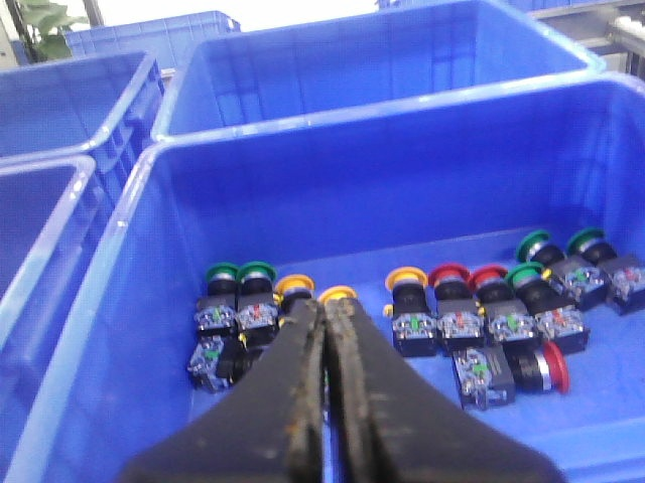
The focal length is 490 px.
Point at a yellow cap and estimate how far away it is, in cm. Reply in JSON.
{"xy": [404, 272], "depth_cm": 45.1}
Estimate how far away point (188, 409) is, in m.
0.392
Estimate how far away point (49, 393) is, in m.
0.234
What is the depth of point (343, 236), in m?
0.507
